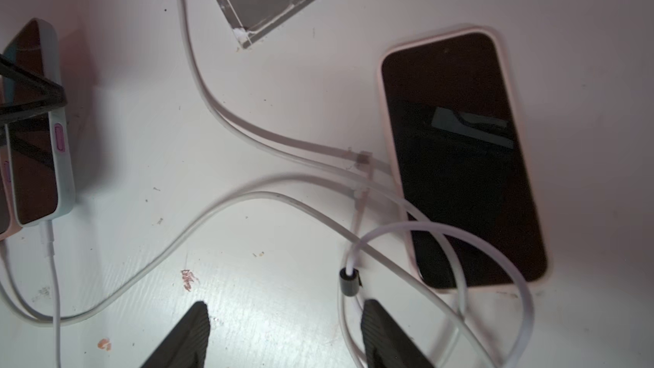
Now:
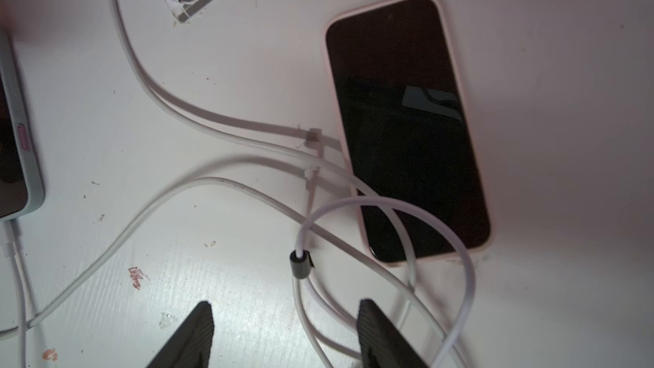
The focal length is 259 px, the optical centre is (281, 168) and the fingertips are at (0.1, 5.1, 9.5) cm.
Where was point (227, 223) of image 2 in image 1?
[277, 236]
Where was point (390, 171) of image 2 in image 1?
[441, 196]
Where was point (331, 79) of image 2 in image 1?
[385, 106]
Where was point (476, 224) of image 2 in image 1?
[531, 257]
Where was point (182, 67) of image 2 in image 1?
[243, 89]
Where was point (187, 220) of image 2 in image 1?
[239, 230]
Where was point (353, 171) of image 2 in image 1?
[403, 194]
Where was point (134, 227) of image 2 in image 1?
[189, 233]
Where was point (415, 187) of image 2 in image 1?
[467, 215]
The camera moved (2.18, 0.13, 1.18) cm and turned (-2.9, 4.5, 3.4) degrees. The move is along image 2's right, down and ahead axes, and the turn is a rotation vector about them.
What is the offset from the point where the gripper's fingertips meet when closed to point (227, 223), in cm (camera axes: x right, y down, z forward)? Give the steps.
Match in image 1: (277, 236)
Lens distortion: small
Corrected for the turn = (277, 236) rotated by (2.9, -4.5, -3.4) degrees = (260, 223)
Shift in x = 260 - 227 = 33 px
Pixels from centre = 260 - 281 = -21 px
Depth = (focal length * move right - pixels from centre * move ahead) / shift = (259 * 2.18 - (-21) * 1.18) / 33 = (564.62 - (-24.78)) / 33 = 589.4 / 33 = 17.9 cm
Right of the camera: about -3.7 cm
Down from the camera: about 3.5 cm
Offset = (right, down, depth) - fingertips = (-3.7, 3.5, 17.9) - (0.1, 5.1, 9.5) = (-3.8, -1.6, 8.4) cm
Between the fingers? no
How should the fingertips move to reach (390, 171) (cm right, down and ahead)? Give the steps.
Match in image 1: (441, 196)
Lens distortion: small
Corrected for the turn = (441, 196) rotated by (2.9, -4.5, -3.4) degrees = (415, 173)
Shift in x = 415 - 390 = 25 px
Pixels from centre = 415 - 281 = 134 px
Depth = (focal length * move right - pixels from centre * move ahead) / shift = (259 * 2.18 - 134 * 1.18) / 25 = (564.62 - 158.12) / 25 = 406.5 / 25 = 16.3 cm
Right of the camera = (x - centre x) * depth / focal length = (390 - 281) * 16.3 / 259 = 6.9 cm
Down from the camera = (y - centre y) * depth / focal length = (171 - 168) * 16.3 / 259 = 0.2 cm
Offset = (right, down, depth) - fingertips = (6.9, 0.2, 16.3) - (0.1, 5.1, 9.5) = (6.8, -4.9, 6.8) cm
Between the fingers? no
